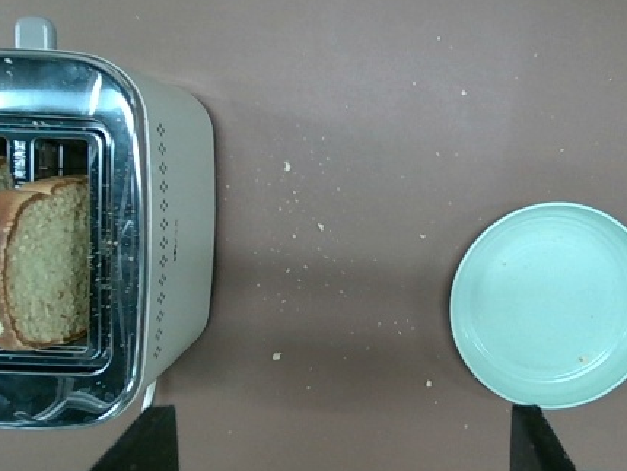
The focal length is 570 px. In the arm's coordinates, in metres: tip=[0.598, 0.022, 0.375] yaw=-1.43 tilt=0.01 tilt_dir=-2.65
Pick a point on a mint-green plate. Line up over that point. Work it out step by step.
Mint-green plate: pixel (554, 305)
Going straight down, the gripper lands at: (371, 230)
Error right in the picture ≈ 0.177 m
Error up in the picture ≈ -0.077 m
Picture right, in the arm's axes = (cos(yaw), sin(yaw)) = (cos(-1.43), sin(-1.43)) = (0.140, -0.990)
Picture up, in the arm's axes = (-sin(yaw), cos(yaw)) = (0.990, 0.140)
Move = error right · picture right + error up · picture up = 0.177 · (0.140, -0.990) + (-0.077) · (0.990, 0.140) = (-0.051, -0.186) m
Goal = tip + move = (0.598, 0.022) + (-0.051, -0.186) = (0.547, -0.164) m
Distance to move = √((-0.051)² + (-0.186)²) = 0.193 m
Already lined up (within 0.02 m)? 0.193 ≥ 0.02, so no
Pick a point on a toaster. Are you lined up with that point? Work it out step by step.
Toaster: pixel (64, 113)
Going straight down, the gripper lands at: (371, 230)
Error right in the picture ≈ -0.187 m
Error up in the picture ≈ 0.104 m
Picture right, in the arm's axes = (cos(yaw), sin(yaw)) = (cos(-1.43), sin(-1.43)) = (0.140, -0.990)
Picture up, in the arm's axes = (-sin(yaw), cos(yaw)) = (0.990, 0.140)
Move = error right · picture right + error up · picture up = -0.187 · (0.140, -0.990) + 0.104 · (0.990, 0.140) = (0.077, 0.200) m
Goal = tip + move = (0.598, 0.022) + (0.077, 0.200) = (0.675, 0.222) m
Distance to move = √(0.077² + 0.200²) = 0.214 m
Lined up (within 0.02 m)? 0.214 ≥ 0.02, so no
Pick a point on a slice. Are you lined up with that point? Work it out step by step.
Slice: pixel (32, 255)
Going straight down, the gripper lands at: (371, 230)
Error right in the picture ≈ -0.198 m
Error up in the picture ≈ 0.019 m (measured in the arm's xy plane; from this camera angle, the point appears below the landing spot)
Picture right, in the arm's axes = (cos(yaw), sin(yaw)) = (cos(-1.43), sin(-1.43)) = (0.140, -0.990)
Picture up, in the arm's axes = (-sin(yaw), cos(yaw)) = (0.990, 0.140)
Move = error right · picture right + error up · picture up = -0.198 · (0.140, -0.990) + 0.019 · (0.990, 0.140) = (-0.009, 0.199) m
Goal = tip + move = (0.598, 0.022) + (-0.009, 0.199) = (0.589, 0.221) m
Distance to move = √((-0.009)² + 0.199²) = 0.199 m
Lined up (within 0.02 m)? 0.199 ≥ 0.02, so no
